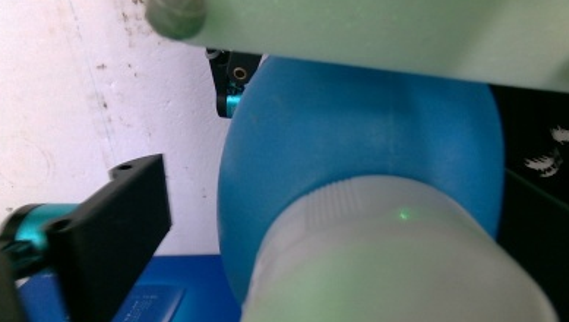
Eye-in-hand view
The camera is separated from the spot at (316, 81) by 3.1 in.
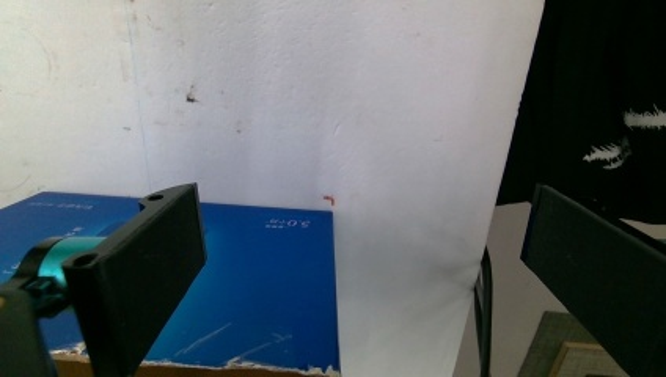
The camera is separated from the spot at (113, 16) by 9.4 in.
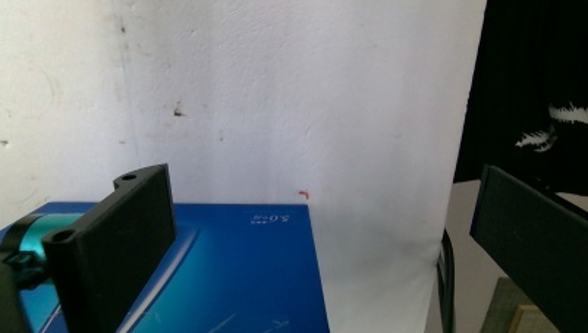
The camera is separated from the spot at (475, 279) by 43.0 in.
